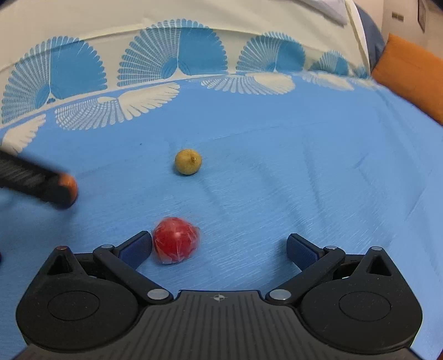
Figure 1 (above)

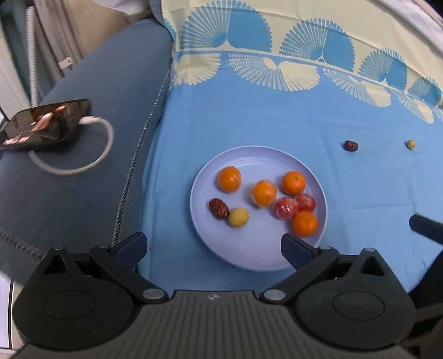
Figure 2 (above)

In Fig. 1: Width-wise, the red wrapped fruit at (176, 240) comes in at 3.1 centimeters.
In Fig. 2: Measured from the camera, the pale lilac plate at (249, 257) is 25.9 centimeters away.
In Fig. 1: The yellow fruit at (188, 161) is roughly 2.7 centimeters across.
